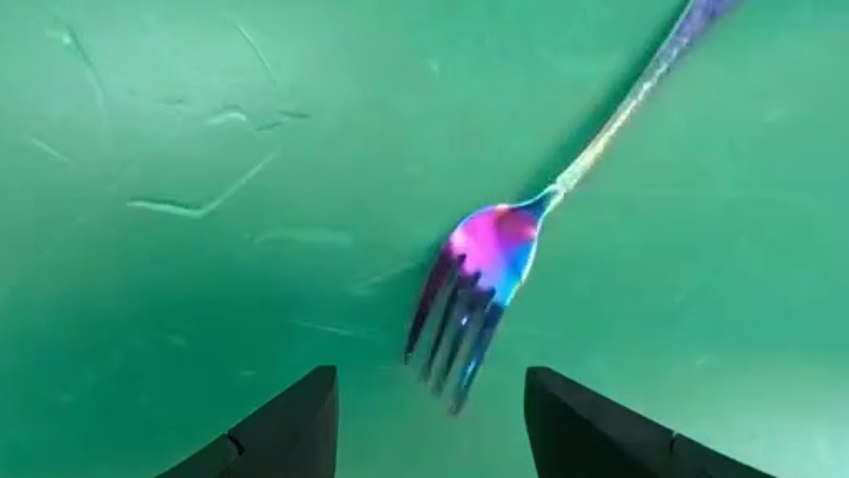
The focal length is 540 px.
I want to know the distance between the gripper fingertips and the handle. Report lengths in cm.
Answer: 13.7
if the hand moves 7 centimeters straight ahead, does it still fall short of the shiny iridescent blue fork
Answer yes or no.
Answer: no
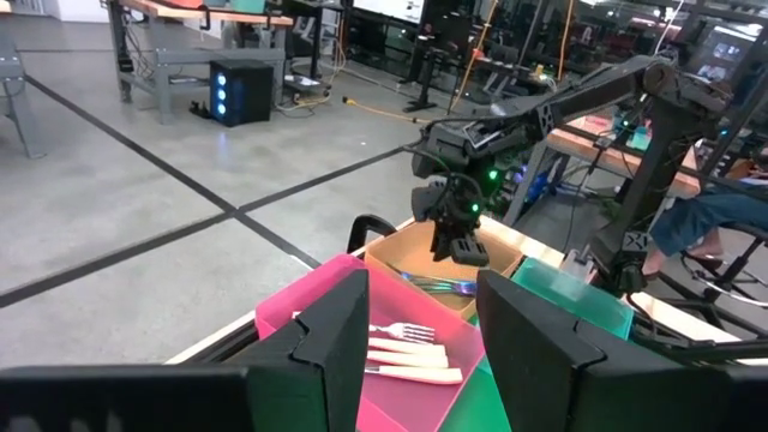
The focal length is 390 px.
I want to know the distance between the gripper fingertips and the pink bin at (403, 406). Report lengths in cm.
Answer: 41.9
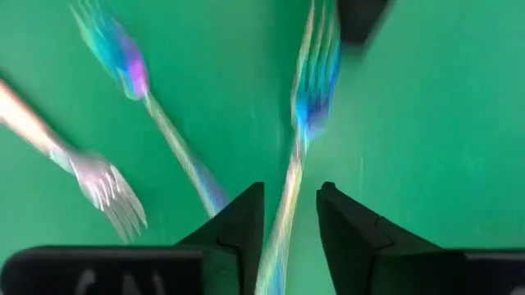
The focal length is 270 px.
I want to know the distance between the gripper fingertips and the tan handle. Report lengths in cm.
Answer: 20.5
